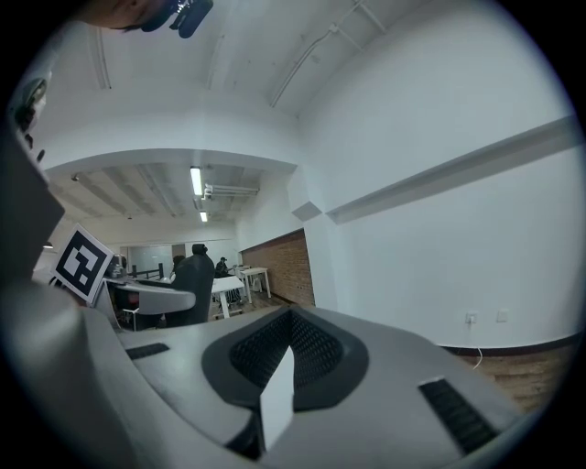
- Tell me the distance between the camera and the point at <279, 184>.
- 228 centimetres
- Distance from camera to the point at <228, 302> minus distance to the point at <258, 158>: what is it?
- 138 centimetres
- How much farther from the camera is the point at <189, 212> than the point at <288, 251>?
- 193 centimetres
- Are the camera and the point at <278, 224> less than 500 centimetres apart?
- yes
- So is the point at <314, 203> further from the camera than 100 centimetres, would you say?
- yes
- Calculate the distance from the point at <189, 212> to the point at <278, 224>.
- 399 centimetres
